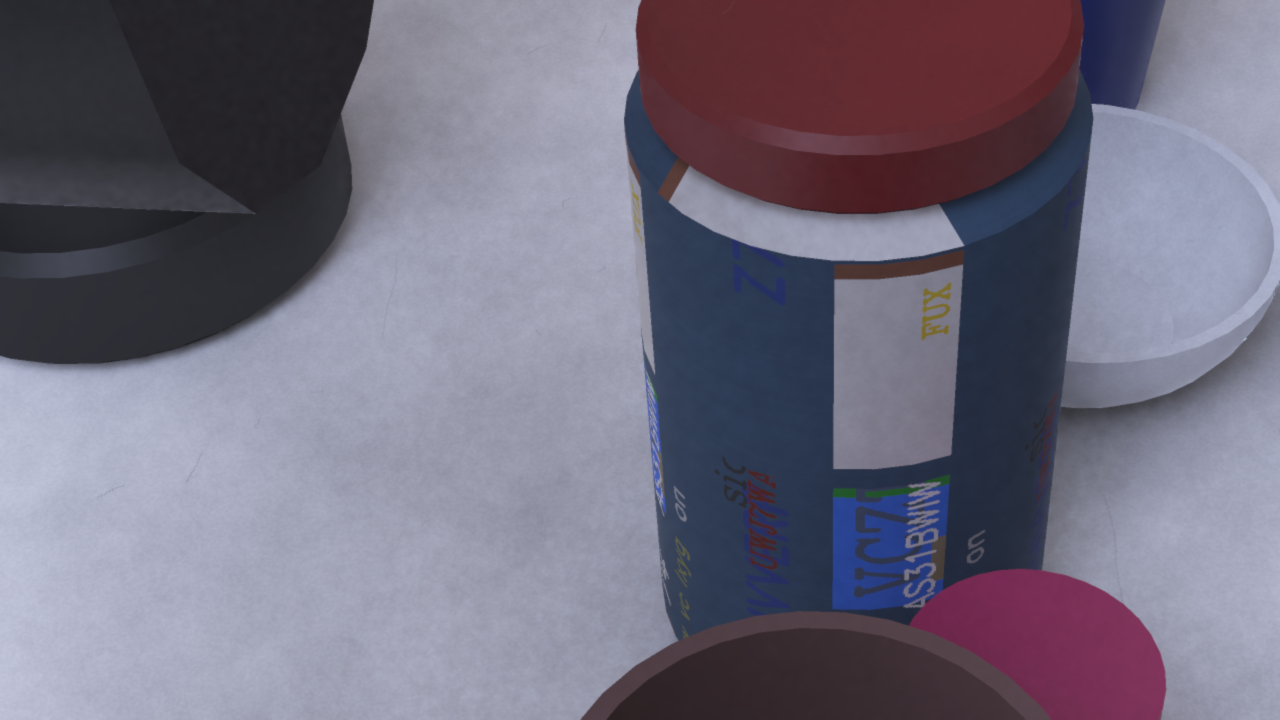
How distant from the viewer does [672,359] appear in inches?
13.97

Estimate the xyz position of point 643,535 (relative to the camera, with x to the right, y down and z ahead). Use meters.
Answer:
(0.001, 0.038, 0.446)

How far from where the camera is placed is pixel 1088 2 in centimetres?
49.6

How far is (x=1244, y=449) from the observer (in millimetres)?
453

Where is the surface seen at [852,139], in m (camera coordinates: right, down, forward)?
(0.031, -0.032, 0.305)

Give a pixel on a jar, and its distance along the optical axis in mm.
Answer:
(853, 293), 320 mm

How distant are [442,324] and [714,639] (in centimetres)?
22.1

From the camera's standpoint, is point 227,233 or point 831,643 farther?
point 227,233

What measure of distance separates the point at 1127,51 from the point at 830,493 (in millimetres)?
209

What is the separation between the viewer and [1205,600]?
16.69 inches

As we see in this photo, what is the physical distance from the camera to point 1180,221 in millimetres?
485

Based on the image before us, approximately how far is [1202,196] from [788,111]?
202 millimetres

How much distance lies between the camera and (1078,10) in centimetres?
32.7

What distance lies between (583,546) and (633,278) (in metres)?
0.086

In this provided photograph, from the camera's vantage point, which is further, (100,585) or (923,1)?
(100,585)

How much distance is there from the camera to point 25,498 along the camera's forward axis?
1.525 feet

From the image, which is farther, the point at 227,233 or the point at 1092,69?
the point at 1092,69

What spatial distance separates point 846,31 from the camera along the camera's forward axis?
324 millimetres
